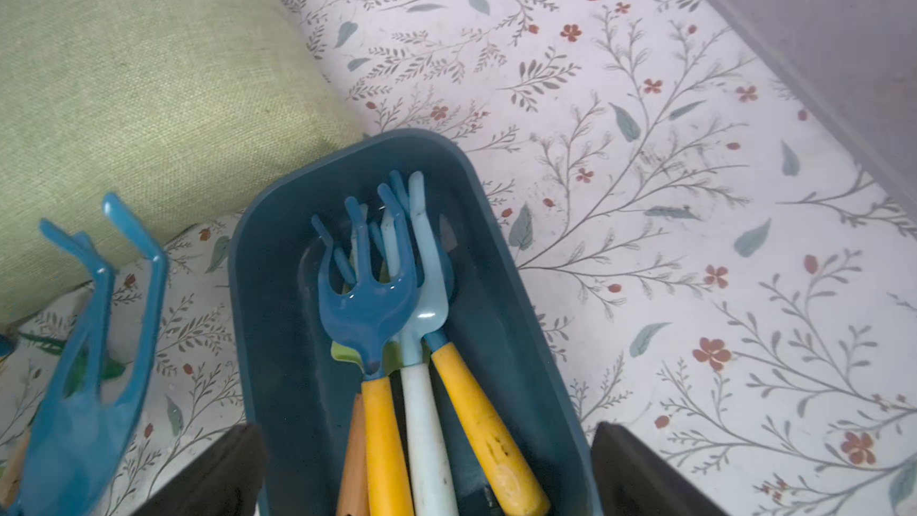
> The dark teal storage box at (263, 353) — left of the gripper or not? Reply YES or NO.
YES.
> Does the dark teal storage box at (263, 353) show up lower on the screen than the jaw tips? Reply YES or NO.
NO.
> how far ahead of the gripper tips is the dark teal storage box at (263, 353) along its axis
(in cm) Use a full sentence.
Along where the gripper points, the separation between its tips and the dark teal storage box at (263, 353) is 10.6 centimeters.
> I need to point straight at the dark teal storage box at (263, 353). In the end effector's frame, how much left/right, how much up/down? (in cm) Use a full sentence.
The sideways and vertical offset from the gripper's axis to the dark teal storage box at (263, 353) is 10.3 centimeters left and 6.7 centimeters down.
